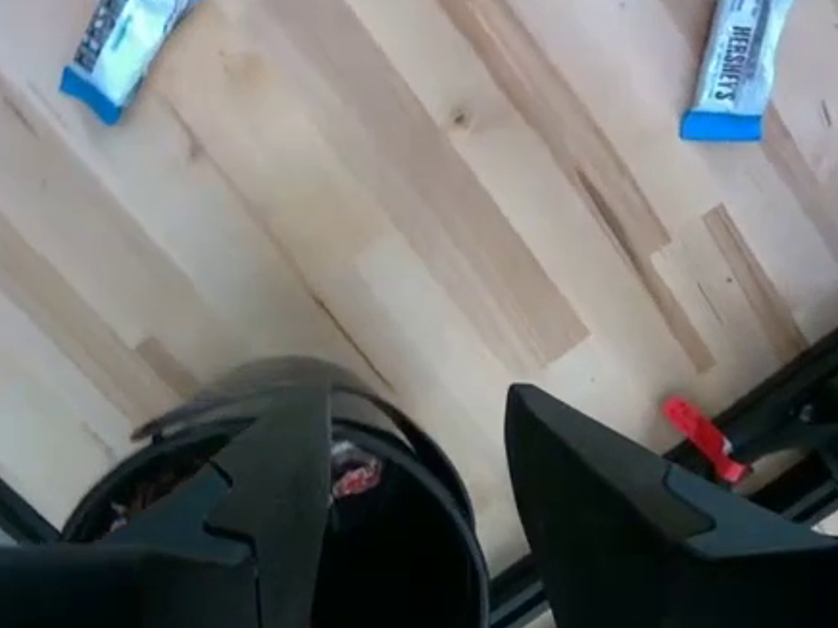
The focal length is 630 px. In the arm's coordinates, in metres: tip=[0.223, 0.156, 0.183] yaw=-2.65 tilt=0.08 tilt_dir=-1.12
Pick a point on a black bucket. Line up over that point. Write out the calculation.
Black bucket: at (402, 607)
Where the gripper would land: (397, 238)
Gap right in the image: about 0.001 m
Gap up in the image: about -0.139 m
Image right, in the arm's axes = (cos(yaw), sin(yaw)) = (cos(-2.65), sin(-2.65)) = (-0.882, -0.472)
Image up, in the arm's axes = (-sin(yaw), cos(yaw)) = (0.472, -0.882)
Move = gap right * image right + gap up * image up = 0.001 * (-0.882, -0.472) + (-0.139) * (0.472, -0.882) = (-0.066, 0.122) m
Target = tip + move = (0.223, 0.156) + (-0.066, 0.122) = (0.157, 0.278) m
Length of the move = sqrt((-0.066)^2 + 0.122^2) = 0.139 m
Lined up before the move (within 0.02 m)? 0.139 >= 0.02, so no
